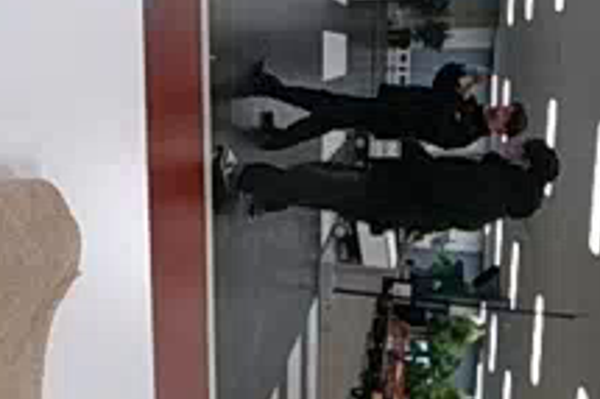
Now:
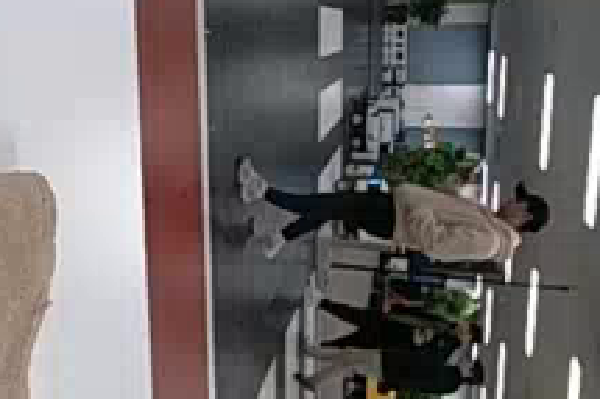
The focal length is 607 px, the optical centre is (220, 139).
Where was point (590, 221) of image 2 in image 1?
[595, 249]
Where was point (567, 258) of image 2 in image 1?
[573, 286]
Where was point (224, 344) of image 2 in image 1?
[226, 369]
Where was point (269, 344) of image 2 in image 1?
[271, 370]
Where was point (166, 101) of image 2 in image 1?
[170, 126]
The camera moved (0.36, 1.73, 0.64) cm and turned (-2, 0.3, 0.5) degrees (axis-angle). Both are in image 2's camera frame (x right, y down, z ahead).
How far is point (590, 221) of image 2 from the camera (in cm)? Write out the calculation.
Match in image 1: (595, 249)
Lens distortion: small
With the camera's turn undone = (595, 249) rotated by (2, -0.3, -0.5) degrees = (589, 224)
Shift in y = 224 - 221 = 3 px, too small to triangulate
Depth by eye ~ 579.9 cm
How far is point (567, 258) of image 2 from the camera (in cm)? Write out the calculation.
Match in image 1: (573, 286)
Lens distortion: small
With the camera's turn undone = (573, 286) rotated by (2, -0.3, -0.5) degrees = (567, 260)
Shift in y = 260 - 258 = 2 px, too small to triangulate
Depth by eye ~ 658.1 cm
